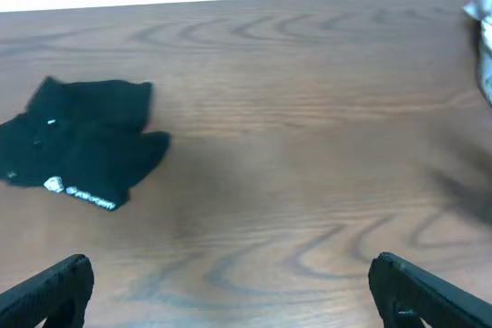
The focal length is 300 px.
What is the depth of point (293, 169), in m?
0.49
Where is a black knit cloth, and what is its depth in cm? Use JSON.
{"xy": [73, 148], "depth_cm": 40.4}
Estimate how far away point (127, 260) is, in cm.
40.6
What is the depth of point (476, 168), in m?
0.52
